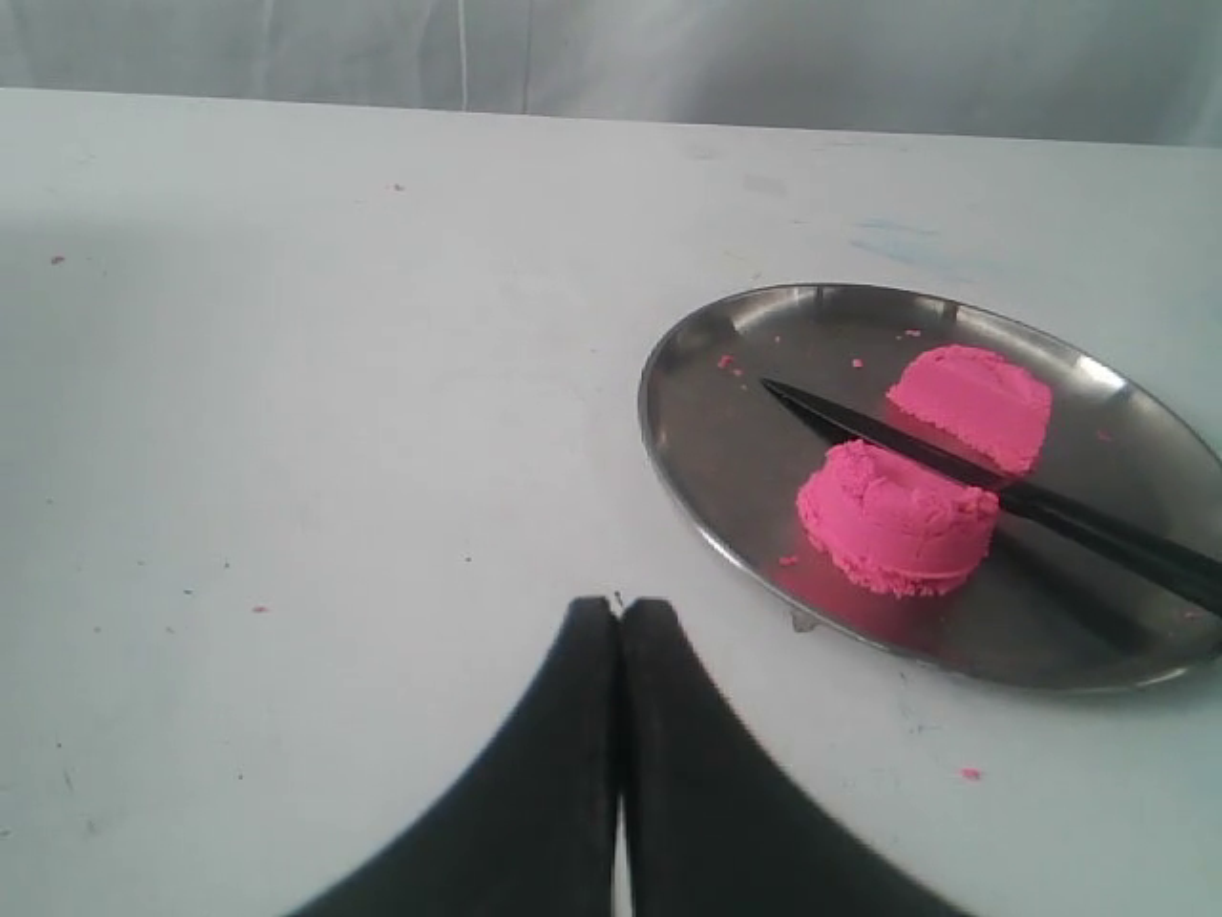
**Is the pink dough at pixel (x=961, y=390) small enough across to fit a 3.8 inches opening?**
Yes.

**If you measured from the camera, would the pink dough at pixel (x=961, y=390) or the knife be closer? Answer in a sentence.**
Of the pink dough at pixel (x=961, y=390) and the knife, the camera is closer to the knife.

